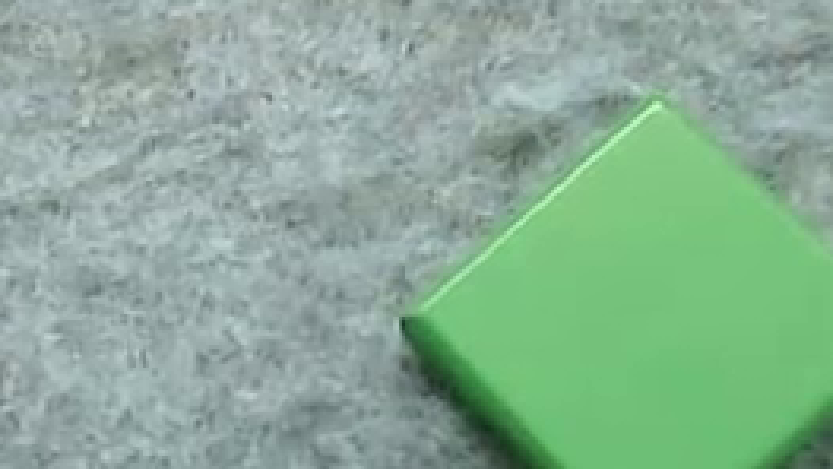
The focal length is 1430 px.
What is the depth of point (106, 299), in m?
0.16
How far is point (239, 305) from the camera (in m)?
0.15
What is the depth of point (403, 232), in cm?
15.4
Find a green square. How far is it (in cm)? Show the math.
Location: (663, 331)
Opposite edges: (530, 204), (785, 464)
Size in pixels = sqrt((785 - 530)**2 + (464 - 204)**2) = 364 px
Real size ~ 3.4 cm
Depth = focal length * real size / size in pixels = 1430 * 3.4 / 364 = 13.4 cm
